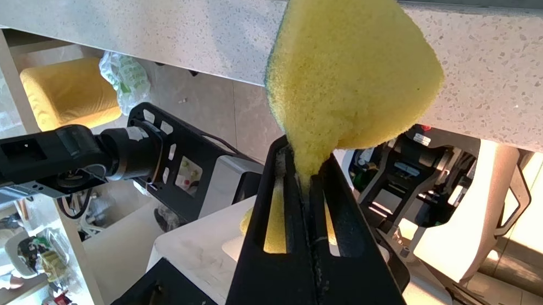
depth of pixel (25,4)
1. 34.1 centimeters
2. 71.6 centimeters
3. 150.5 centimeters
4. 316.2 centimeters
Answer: 2. 71.6 centimeters
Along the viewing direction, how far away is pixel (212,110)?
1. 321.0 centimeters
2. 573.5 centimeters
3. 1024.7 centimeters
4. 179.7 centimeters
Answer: 4. 179.7 centimeters
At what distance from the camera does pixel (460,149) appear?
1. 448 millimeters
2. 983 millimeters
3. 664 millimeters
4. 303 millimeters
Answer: 2. 983 millimeters
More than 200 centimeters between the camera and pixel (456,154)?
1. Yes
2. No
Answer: 2. No
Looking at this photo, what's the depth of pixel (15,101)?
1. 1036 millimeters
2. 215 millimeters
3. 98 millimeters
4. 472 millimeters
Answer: 1. 1036 millimeters
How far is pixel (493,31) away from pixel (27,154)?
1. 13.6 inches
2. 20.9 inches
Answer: 2. 20.9 inches
